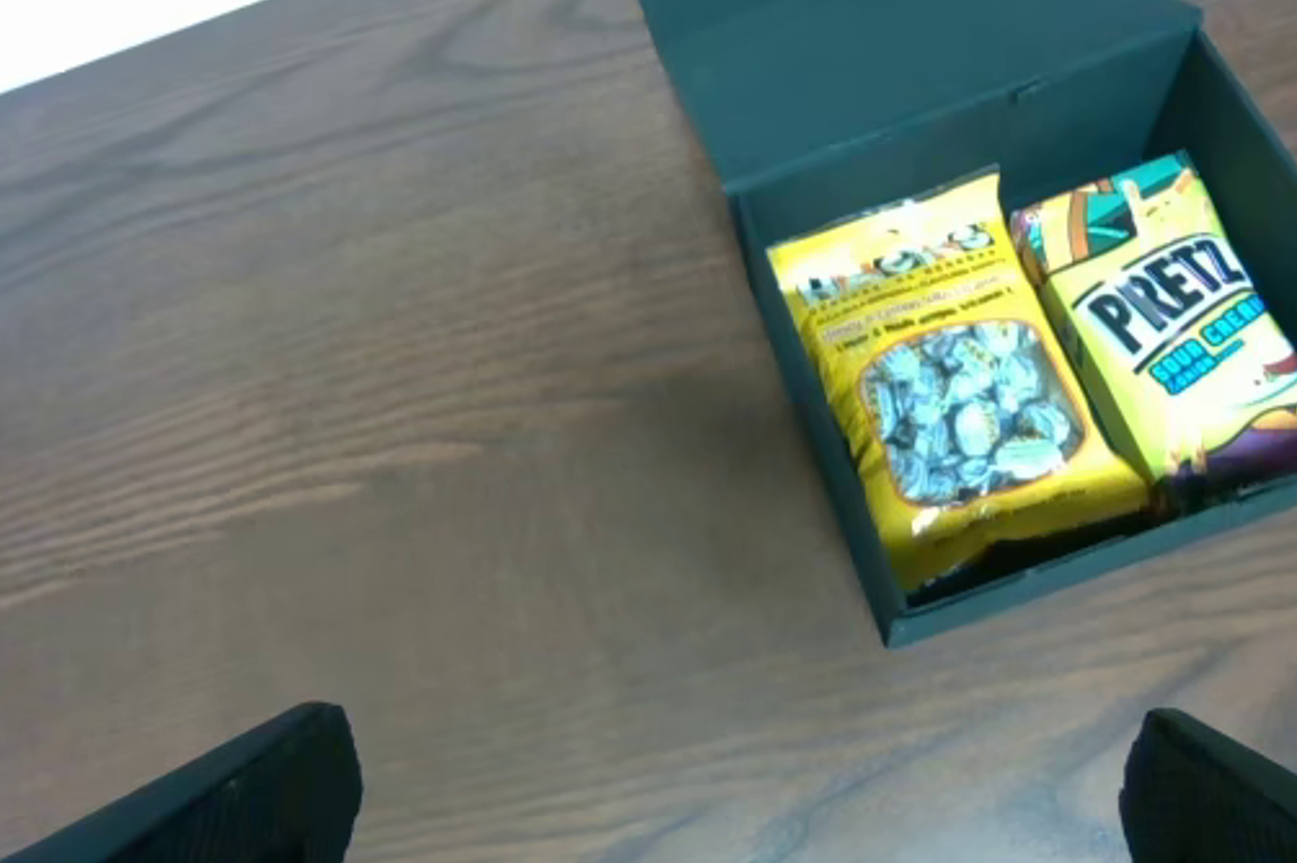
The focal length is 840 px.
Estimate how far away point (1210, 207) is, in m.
0.343
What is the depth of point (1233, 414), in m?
0.317
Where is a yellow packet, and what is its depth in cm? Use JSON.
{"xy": [988, 463], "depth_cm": 33.5}
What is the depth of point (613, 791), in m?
0.347
